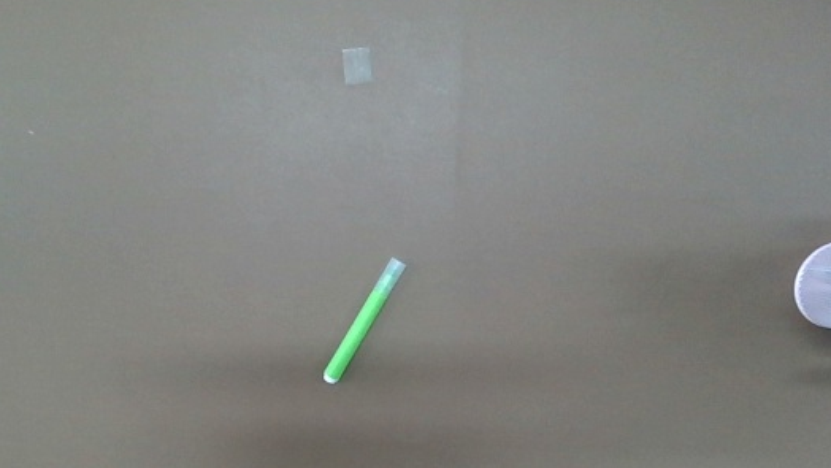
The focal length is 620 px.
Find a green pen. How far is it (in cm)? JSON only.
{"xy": [379, 294], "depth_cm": 57.2}
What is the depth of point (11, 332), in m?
0.594
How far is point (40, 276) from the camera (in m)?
0.584
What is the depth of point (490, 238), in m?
0.570
